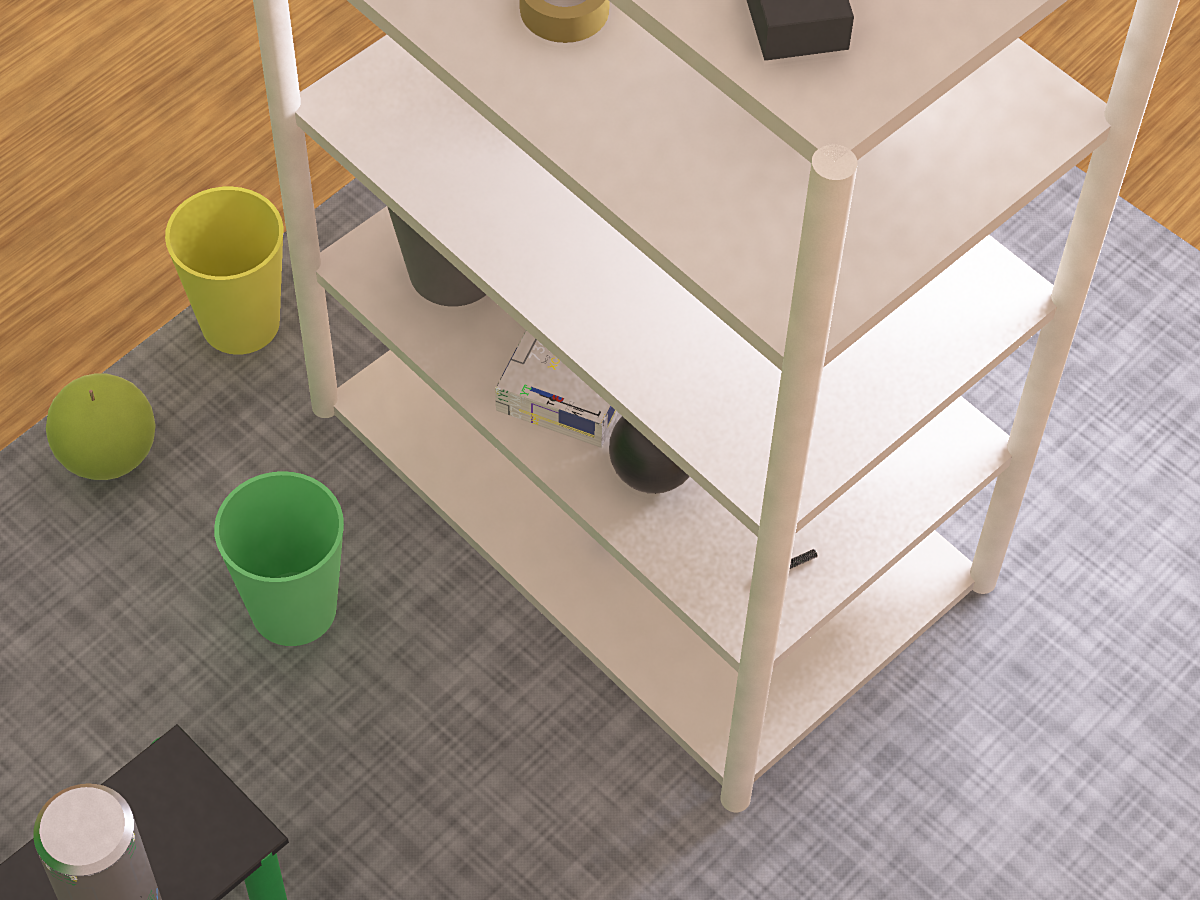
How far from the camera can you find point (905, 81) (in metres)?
1.093

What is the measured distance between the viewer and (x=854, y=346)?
141.1 cm

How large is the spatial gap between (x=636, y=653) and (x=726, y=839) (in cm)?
14.4

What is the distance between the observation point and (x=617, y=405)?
139.3cm

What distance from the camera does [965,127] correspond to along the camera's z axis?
1.290 m

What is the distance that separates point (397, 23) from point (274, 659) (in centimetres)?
52.5

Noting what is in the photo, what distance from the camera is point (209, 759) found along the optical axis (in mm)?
1470

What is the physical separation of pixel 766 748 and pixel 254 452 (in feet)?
1.413

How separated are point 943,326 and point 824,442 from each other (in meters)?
0.109

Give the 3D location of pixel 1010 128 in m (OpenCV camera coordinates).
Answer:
(0.216, -0.169, 1.291)

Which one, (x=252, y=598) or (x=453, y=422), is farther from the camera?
(x=453, y=422)

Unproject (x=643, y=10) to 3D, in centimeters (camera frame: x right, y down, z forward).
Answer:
(2.0, -20.0, 111.4)

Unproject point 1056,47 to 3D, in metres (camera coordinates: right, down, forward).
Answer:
(0.520, -0.458, 2.790)

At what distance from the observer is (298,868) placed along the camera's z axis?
5.221 feet

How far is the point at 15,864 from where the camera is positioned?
1.431m

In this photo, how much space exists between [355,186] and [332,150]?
0.408 m

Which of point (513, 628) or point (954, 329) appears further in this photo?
point (513, 628)

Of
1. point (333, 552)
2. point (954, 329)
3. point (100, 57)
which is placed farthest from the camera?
point (100, 57)

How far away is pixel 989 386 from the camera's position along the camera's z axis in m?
1.806

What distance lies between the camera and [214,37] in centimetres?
277.4

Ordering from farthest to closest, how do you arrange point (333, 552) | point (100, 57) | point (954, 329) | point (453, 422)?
point (100, 57)
point (453, 422)
point (333, 552)
point (954, 329)

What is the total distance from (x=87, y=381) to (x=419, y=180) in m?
0.367
